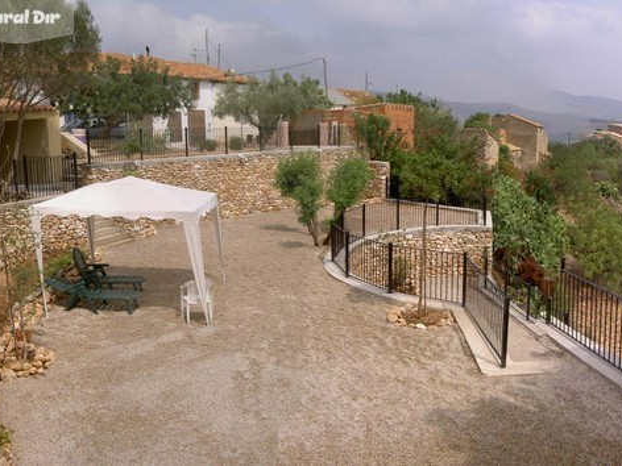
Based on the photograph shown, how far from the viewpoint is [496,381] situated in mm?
9283

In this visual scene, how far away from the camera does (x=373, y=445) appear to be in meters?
7.43

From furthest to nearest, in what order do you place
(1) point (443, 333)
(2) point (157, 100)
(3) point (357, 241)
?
(2) point (157, 100)
(3) point (357, 241)
(1) point (443, 333)

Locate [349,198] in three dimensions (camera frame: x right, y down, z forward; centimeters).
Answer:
(108, -97, 1936)

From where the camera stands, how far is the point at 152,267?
616 inches

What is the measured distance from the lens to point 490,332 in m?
10.8

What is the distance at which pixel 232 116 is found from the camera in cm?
3662

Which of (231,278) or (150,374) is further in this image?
(231,278)

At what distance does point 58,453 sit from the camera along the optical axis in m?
7.24

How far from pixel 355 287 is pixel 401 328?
9.71 feet

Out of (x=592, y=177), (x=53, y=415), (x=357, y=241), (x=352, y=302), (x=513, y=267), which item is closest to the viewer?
(x=53, y=415)

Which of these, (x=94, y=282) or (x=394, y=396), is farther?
(x=94, y=282)

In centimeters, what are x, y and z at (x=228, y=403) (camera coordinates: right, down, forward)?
(-100, 208, 852)

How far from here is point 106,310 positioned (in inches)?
488

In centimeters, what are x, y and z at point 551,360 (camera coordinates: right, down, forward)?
(350, 185, 1006)

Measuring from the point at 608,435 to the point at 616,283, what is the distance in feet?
59.1

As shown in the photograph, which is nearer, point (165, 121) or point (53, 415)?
point (53, 415)

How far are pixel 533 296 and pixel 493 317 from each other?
18.2ft

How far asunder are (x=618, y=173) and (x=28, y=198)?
5731cm

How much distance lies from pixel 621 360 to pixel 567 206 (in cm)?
2303

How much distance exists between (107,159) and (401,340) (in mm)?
13909

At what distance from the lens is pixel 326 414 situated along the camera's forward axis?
8.24 meters

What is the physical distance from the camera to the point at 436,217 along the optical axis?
2050cm
